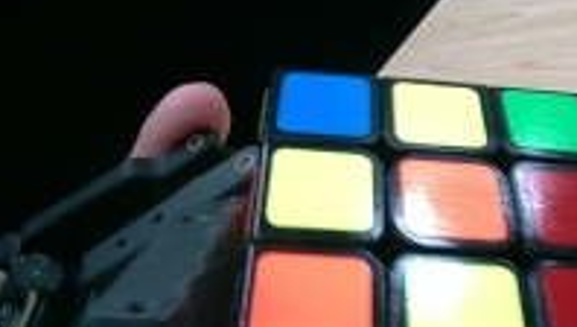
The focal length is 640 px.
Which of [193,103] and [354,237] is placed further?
[193,103]

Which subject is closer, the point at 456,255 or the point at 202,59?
the point at 456,255

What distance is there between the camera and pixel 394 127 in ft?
0.323

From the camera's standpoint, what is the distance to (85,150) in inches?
41.20

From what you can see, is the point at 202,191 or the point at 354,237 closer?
the point at 354,237

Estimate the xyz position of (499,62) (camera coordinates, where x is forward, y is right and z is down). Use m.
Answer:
(0.410, 0.140, -0.067)

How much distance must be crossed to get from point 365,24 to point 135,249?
1.103 metres

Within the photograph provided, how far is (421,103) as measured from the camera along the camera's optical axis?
10.4cm

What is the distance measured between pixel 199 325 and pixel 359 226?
0.025 meters

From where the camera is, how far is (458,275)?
0.079m

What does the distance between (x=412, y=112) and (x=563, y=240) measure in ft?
0.105

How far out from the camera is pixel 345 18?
1.180 m

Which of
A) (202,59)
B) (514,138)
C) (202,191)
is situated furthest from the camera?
(202,59)

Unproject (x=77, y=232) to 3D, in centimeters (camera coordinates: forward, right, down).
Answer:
(15.8, -4.9, 1.7)

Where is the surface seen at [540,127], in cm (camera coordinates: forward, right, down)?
(10.1, 4.2, -0.6)

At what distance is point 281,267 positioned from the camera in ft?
0.262

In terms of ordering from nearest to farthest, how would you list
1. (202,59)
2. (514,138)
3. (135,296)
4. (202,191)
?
(135,296) → (514,138) → (202,191) → (202,59)

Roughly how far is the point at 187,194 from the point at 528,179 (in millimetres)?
83

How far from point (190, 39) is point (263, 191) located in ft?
3.365

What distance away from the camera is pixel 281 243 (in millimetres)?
82

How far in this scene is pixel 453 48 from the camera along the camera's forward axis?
18.69 inches

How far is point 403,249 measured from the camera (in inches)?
3.26
